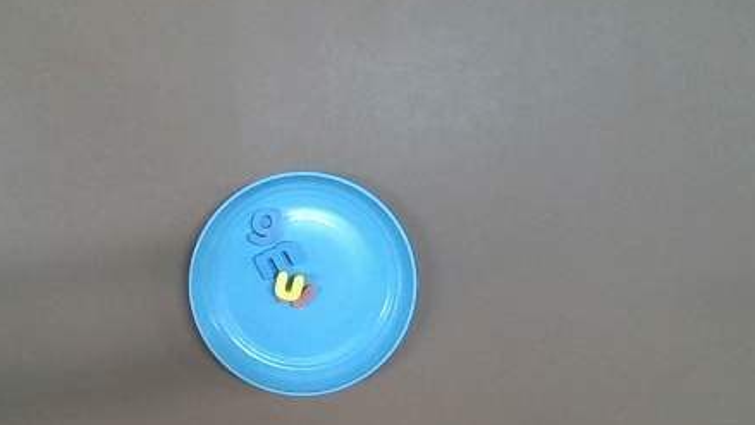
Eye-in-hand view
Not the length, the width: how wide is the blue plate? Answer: Around 19.7 cm.
